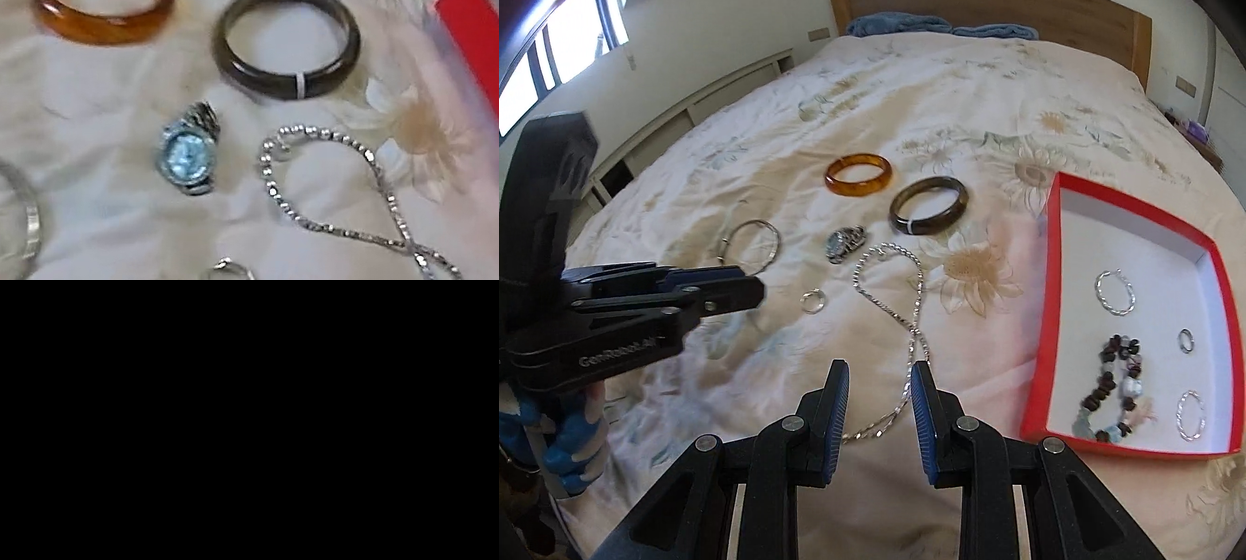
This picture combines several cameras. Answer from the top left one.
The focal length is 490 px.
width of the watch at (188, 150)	2.3 centimetres
